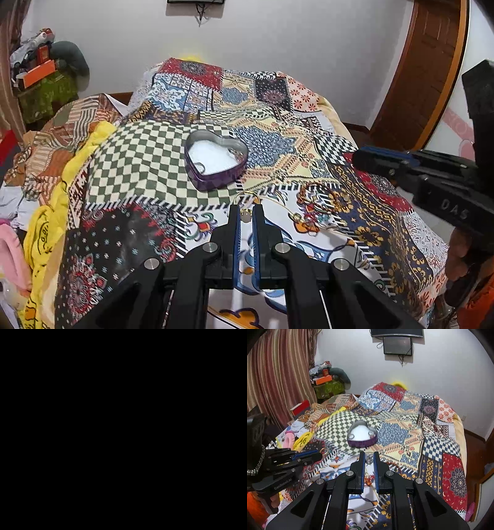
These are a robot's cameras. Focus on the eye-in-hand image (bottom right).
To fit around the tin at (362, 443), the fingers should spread 10.4 centimetres.
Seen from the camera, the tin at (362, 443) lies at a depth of 30.2 centimetres.
